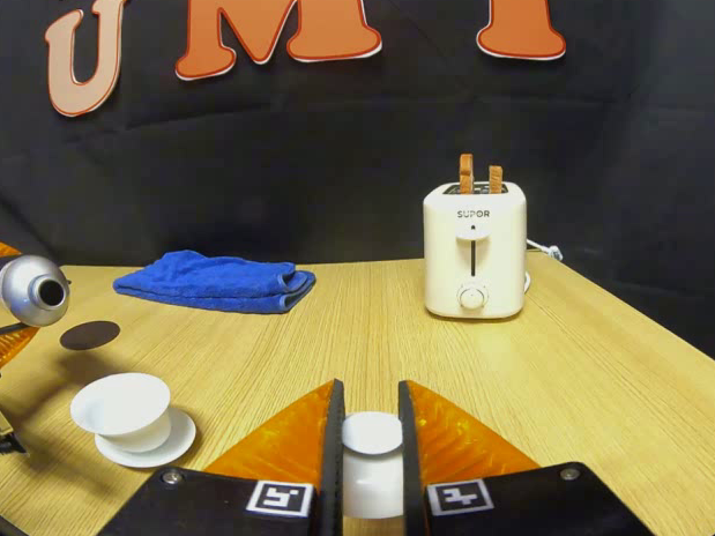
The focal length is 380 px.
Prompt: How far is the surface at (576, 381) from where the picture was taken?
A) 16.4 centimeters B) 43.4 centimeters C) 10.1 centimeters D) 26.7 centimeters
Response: D)

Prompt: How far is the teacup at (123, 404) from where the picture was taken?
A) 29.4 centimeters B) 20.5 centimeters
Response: B)

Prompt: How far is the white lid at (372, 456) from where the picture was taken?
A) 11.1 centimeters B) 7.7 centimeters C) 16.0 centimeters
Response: A)

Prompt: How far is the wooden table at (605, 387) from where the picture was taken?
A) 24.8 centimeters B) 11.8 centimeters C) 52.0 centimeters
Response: A)

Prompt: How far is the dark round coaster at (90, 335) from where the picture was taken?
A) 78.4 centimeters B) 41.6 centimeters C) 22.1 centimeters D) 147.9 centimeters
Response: B)

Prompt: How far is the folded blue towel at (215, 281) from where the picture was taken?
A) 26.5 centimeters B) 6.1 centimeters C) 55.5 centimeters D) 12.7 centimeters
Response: C)

